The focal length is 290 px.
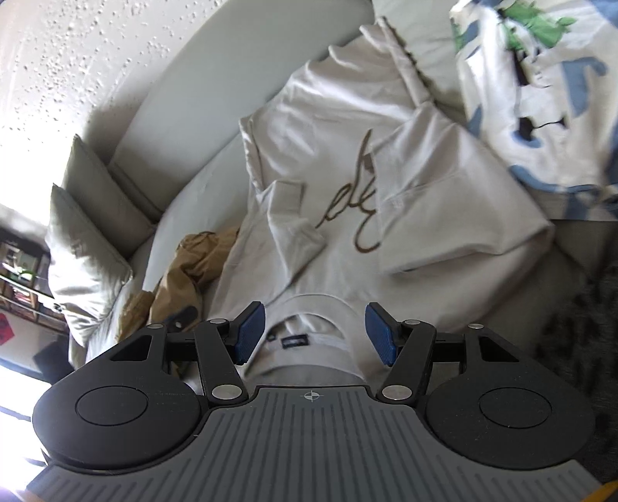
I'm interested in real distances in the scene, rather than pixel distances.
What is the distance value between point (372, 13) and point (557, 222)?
43.1cm

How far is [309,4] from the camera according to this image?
36.0cm

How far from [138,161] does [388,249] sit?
738mm

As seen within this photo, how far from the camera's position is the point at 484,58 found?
0.178 meters

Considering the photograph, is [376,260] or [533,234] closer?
[533,234]

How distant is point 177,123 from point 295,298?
0.541m

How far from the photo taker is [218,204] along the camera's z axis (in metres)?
0.453

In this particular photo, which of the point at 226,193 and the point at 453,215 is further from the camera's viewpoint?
the point at 226,193

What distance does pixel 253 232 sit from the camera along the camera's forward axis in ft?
1.137

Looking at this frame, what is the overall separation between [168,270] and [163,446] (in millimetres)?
411

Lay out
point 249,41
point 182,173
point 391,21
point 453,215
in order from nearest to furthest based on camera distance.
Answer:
point 453,215 → point 391,21 → point 249,41 → point 182,173

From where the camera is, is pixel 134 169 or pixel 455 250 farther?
pixel 134 169

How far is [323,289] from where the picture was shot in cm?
24.2

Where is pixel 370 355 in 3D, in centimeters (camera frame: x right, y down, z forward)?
(3.6, 7.4, 18.7)

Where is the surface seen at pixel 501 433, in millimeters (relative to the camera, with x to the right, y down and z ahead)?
(38, 38, 41)

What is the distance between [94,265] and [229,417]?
95.3 centimetres

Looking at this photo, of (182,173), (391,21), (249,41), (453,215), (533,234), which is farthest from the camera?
(182,173)

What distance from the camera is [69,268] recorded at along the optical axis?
2.209 ft

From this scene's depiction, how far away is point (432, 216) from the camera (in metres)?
0.205

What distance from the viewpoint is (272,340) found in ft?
0.829

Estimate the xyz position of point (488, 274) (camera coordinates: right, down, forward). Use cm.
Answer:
(11.1, 1.7, 16.4)

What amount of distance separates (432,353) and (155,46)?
0.804 m

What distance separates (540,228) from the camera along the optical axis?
146mm
